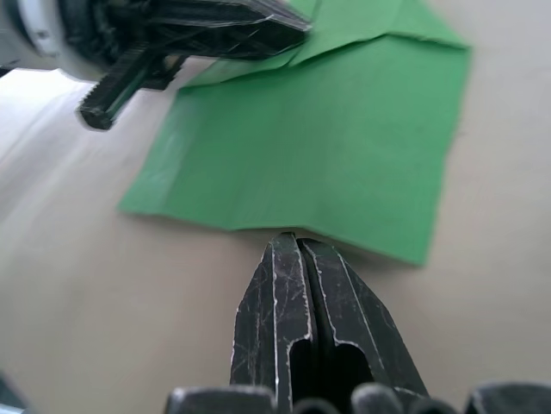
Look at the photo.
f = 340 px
camera depth of point x=220, y=219	0.13 m
lens-to-point x=384, y=103 distance	0.11 m
farther item, point x=496, y=355 vs point x=238, y=191	point x=238, y=191
